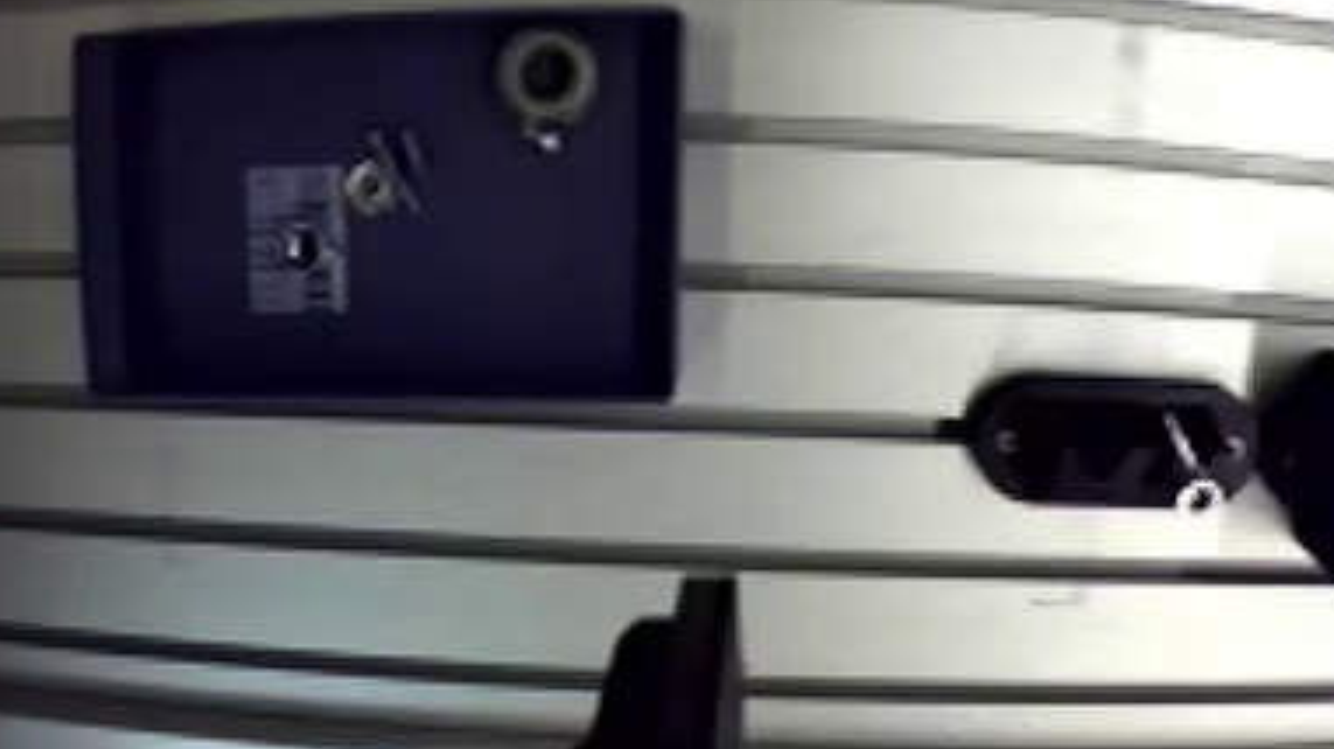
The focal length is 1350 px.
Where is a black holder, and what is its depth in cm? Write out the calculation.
Pixel: (1059, 435)
Edge pixels: (953, 436), (1251, 446)
Span in the image = √((1251 - 953)² + (446 - 436)²) = 298 px
Physical span ≈ 10.7 cm
Depth = focal length × physical span / span in the image = 1350 × 10.7 / 298 = 48.5 cm
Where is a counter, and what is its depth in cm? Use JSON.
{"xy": [863, 232], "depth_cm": 44.8}
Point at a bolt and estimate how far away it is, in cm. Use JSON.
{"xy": [1192, 470], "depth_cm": 45.1}
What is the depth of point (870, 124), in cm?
44.6
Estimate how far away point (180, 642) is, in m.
0.479
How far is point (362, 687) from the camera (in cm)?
48.2
